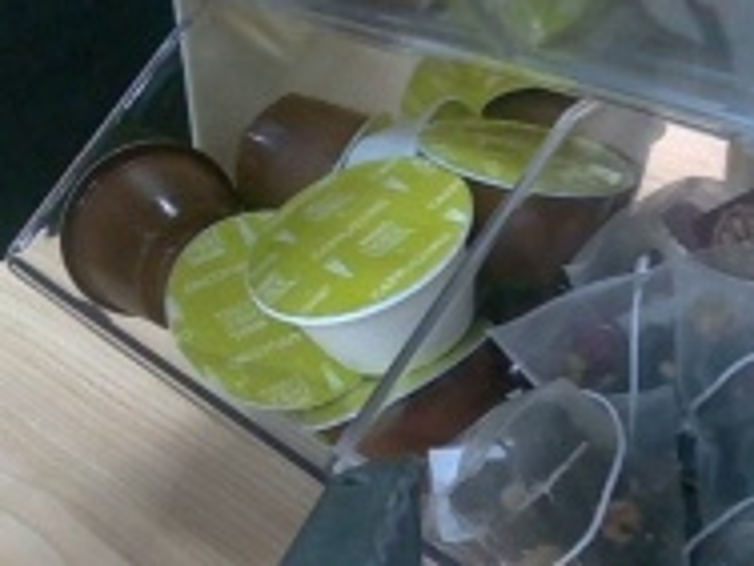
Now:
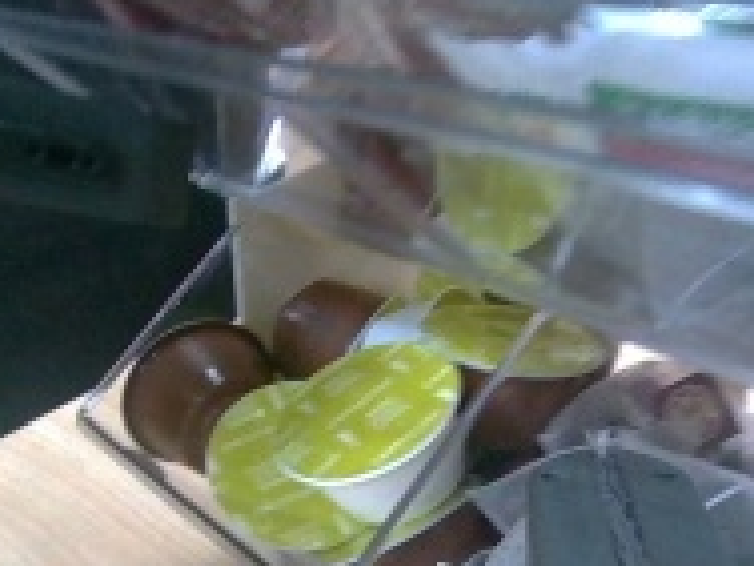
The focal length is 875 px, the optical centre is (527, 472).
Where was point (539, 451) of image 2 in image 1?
[565, 285]
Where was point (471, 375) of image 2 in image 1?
[485, 192]
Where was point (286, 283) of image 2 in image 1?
[248, 101]
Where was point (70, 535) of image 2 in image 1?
[13, 407]
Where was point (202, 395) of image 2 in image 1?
[156, 230]
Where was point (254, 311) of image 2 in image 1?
[212, 134]
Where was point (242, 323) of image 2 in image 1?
[199, 146]
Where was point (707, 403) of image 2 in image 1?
out of view
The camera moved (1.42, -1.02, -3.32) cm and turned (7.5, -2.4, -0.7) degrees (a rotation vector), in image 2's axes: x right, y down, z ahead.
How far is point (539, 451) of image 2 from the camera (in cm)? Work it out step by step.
Same point in image 1: (565, 285)
Lens distortion: small
With the camera's turn undone = (565, 285) rotated by (-7.5, 2.4, 0.7) degrees = (602, 403)
Disparity in x = 602 - 539 = 63 px
Pixels from centre = 602 - 527 = 75 px
Depth = (focal length * move right - pixels from centre * move ahead) / disparity = (875 * 1.42 - 75 * (-3.32)) / 63 = (1242.5 - (-249)) / 63 = 1491.5 / 63 = 23.7 cm
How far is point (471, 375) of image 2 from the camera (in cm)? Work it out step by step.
Same point in image 1: (485, 192)
Lens distortion: small
With the camera's turn undone = (485, 192) rotated by (-7.5, 2.4, 0.7) degrees = (525, 314)
Disparity in y = 314 - 375 = -61 px
Pixels from centre = 314 - 472 = -158 px
Depth = (focal length * move down - pixels from centre * move ahead) / disparity = (875 * (-1.02) - (-158) * (-3.32)) / (-61) = (-892.5 - 524.56) / (-61) = -1417.06 / (-61) = 23.2 cm
